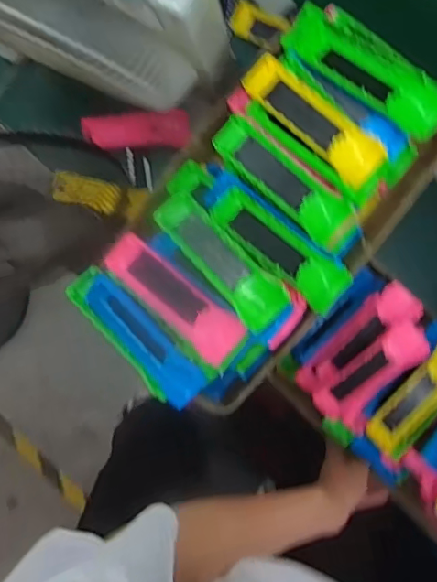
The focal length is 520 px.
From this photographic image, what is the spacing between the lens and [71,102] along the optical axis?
78.9 centimetres

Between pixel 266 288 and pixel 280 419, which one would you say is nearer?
pixel 266 288

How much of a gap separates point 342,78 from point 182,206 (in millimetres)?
208

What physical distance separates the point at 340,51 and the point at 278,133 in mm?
111

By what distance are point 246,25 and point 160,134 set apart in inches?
8.31

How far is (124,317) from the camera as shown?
573mm

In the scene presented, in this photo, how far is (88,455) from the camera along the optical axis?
1.74m

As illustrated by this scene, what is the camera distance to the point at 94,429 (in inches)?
68.85

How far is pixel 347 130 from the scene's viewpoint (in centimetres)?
51.5

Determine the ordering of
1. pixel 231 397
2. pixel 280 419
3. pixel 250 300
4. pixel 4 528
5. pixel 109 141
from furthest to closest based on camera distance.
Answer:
pixel 4 528
pixel 280 419
pixel 109 141
pixel 231 397
pixel 250 300

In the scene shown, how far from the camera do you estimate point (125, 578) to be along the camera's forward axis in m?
0.33

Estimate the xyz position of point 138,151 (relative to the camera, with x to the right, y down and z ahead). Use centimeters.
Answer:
(-12.3, -21.7, 80.7)

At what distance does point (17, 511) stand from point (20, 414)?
0.946 ft

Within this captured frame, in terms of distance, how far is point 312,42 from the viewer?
0.53m

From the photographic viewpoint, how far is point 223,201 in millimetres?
539

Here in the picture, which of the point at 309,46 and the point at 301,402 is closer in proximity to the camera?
the point at 309,46

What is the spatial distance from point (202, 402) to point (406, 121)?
377 mm

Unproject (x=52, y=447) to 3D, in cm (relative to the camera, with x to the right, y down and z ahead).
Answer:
(-51.9, 49.0, 175.9)

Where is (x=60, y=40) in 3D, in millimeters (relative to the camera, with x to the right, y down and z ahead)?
(-133, -212, 439)

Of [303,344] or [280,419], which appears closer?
[303,344]

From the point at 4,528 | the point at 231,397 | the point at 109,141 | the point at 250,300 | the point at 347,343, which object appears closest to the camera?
the point at 250,300

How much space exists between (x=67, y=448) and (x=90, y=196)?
1.18 m

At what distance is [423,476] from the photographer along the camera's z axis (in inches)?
28.07
